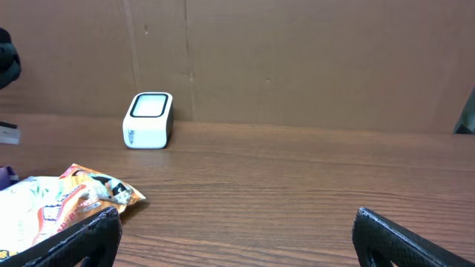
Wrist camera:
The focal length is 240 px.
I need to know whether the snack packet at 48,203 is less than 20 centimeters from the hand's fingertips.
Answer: Nope
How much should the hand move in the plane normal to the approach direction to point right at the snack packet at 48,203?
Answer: Left 23.3 centimeters, down 13.2 centimeters
